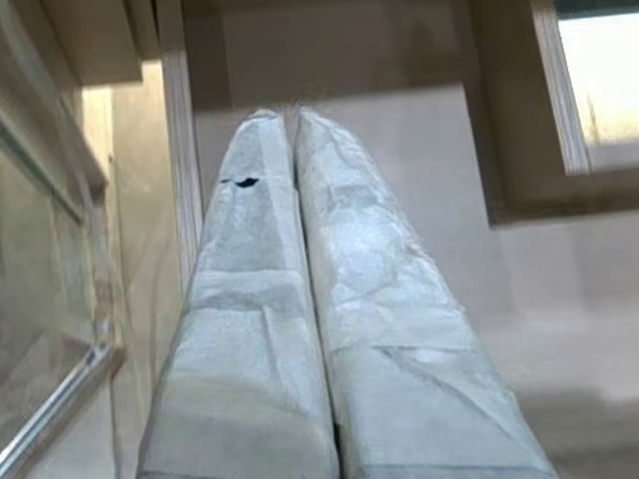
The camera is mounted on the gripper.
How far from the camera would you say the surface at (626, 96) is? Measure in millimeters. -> 740 mm
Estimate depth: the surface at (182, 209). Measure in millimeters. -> 524 mm
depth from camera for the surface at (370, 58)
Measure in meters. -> 0.688 m
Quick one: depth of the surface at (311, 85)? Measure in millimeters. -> 676 mm
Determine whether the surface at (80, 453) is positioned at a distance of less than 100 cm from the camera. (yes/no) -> Yes
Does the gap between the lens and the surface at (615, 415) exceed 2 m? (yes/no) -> No
